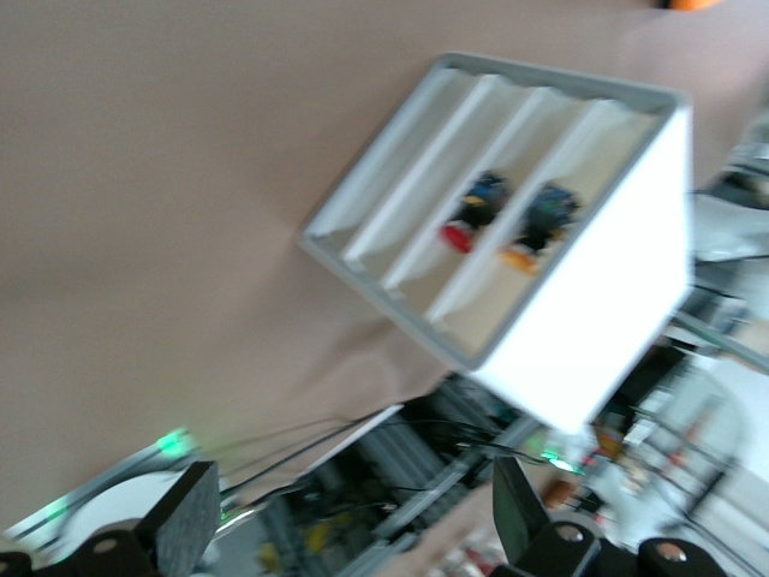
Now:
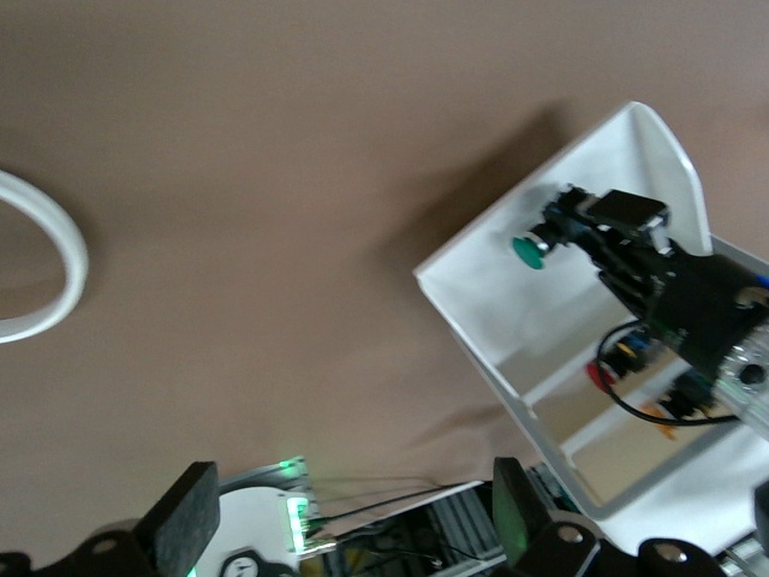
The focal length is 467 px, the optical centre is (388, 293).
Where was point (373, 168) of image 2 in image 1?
[132, 49]
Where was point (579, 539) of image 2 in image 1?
on the gripper
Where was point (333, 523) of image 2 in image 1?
[244, 491]
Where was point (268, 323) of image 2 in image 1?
[70, 274]
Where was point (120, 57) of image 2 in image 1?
out of view
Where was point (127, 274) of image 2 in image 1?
out of view
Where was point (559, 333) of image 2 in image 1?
[409, 210]
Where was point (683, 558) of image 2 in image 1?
on the gripper
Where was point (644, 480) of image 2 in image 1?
[509, 315]
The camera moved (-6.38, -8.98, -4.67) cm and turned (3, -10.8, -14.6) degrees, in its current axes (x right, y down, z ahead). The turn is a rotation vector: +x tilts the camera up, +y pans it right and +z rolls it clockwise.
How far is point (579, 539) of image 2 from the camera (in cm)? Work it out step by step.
Same point in image 1: it moves with the camera, so can't triangulate
Depth by eye ≈ 10.1 cm
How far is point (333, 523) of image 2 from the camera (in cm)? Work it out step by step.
Same point in image 1: (244, 491)
Lens distortion: small
Corrected for the turn = (244, 491) rotated by (-3, 10.8, 14.6) degrees = (287, 479)
Parallax in x = 287 - 333 = -46 px
Pixels from centre = 287 - 388 = -101 px
Depth = (focal length · move right - pixels from centre · move ahead) / parallax = (467 · (-6.38) - (-101) · (-4.67)) / (-46) = (-2979.46 - 471.67) / (-46) = -3451.13 / (-46) = 75.0 cm
